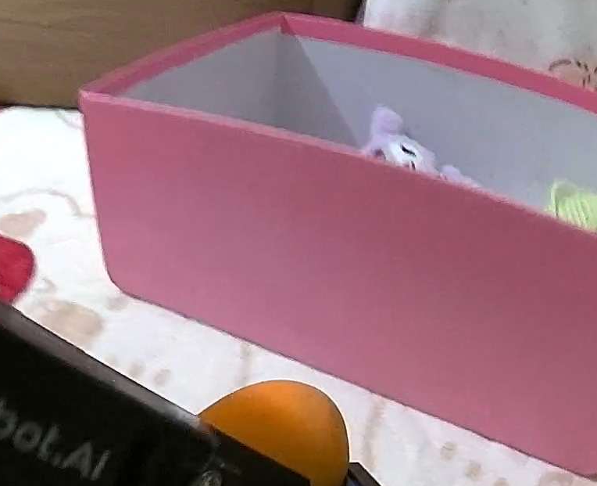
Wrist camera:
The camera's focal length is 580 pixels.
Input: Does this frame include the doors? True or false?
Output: false
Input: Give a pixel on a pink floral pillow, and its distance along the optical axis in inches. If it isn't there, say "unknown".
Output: unknown
